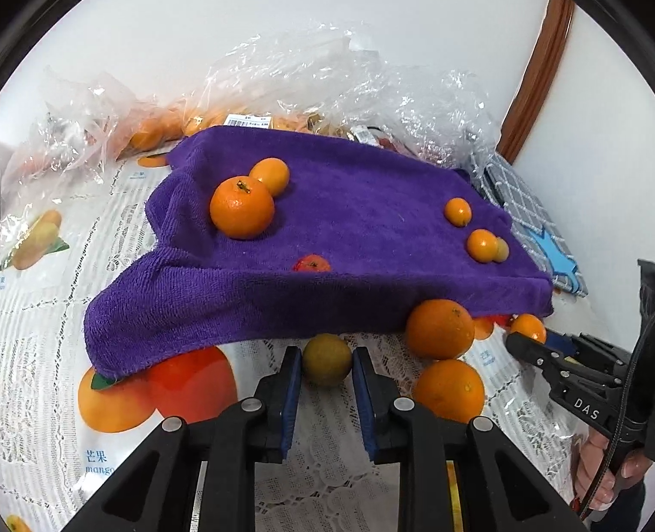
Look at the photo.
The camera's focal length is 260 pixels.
Query: Work out how far the stemmed mandarin located at x=241, y=207 is from the small reddish fruit located at x=312, y=263. A rough figure will do. Write numbers in words.
Result: Fifty-four millimetres.
Query: Quick one: the stemmed mandarin located at x=241, y=207 or the small yellow-green fruit located at x=327, y=359, which is farther out from the camera?
Result: The stemmed mandarin.
Query: Tell me the distance between the camera and the small reddish fruit located at x=312, y=263. A rough figure will do. Write numbers in words.
Result: One hundred forty-seven millimetres.
Query: Between the small yellow-green fruit located at x=327, y=359 and the smaller oval fruit located at x=271, y=174, how far is it? A rough figure will do. Write numbers in words.
Result: One hundred forty-seven millimetres.
Query: For the point at x=487, y=97 and the smaller oval fruit located at x=271, y=174, whose distance to the camera is larger?
Result: The point at x=487, y=97.
Query: How far is the point at x=294, y=401 to the purple towel located at x=353, y=204? A rough figure will do. Write numbers in words.
Result: One hundred ninety-one millimetres.
Query: Is the point at x=294, y=401 in excess of 110 millimetres from the lens? (yes/no)
Result: No.
